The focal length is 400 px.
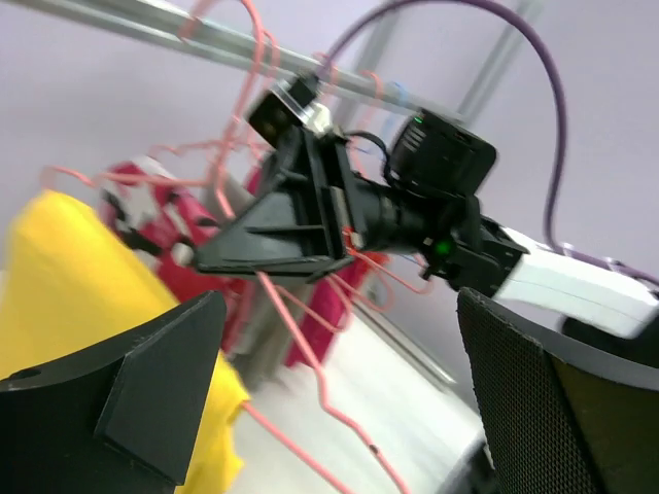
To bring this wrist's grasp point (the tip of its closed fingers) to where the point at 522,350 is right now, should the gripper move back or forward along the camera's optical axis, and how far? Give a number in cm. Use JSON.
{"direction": "back", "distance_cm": 5.4}

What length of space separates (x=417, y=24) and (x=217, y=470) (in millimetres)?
888

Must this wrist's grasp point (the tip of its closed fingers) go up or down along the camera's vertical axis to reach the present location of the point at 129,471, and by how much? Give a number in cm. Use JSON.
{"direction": "down", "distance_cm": 2.9}

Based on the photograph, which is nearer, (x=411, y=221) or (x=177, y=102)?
(x=411, y=221)

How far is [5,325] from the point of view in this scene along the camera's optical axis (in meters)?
0.277

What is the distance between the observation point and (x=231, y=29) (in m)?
0.352

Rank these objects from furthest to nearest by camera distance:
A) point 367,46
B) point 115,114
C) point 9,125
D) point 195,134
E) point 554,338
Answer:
point 367,46 > point 195,134 > point 115,114 > point 9,125 > point 554,338

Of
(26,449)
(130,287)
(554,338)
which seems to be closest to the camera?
(26,449)

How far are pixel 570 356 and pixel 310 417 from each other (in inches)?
25.69

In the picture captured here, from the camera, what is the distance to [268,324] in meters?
0.550

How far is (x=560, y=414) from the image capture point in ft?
0.257

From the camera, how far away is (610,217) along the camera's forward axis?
0.717 meters

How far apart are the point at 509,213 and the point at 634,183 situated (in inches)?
8.33

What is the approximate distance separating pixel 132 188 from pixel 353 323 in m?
0.587

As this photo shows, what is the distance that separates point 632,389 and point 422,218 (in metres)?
0.267

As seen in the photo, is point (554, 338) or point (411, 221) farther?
point (411, 221)

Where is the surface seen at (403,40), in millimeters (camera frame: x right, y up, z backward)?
(148, 448, -863)

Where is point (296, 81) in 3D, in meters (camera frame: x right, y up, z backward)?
(-0.029, 0.122, -0.295)

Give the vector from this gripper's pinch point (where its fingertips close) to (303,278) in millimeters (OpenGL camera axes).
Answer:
(-22, -1, -118)

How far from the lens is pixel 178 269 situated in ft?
1.538

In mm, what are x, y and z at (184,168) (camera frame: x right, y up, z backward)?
(-309, 164, -826)

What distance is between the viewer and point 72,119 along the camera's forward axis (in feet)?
2.025

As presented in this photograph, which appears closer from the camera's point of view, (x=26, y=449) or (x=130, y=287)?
(x=26, y=449)

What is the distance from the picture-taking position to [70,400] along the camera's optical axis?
6.7 cm

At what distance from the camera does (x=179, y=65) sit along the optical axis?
0.683 m

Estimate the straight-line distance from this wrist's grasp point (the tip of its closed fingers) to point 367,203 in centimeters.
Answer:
14.7

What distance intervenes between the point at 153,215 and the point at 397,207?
333 millimetres
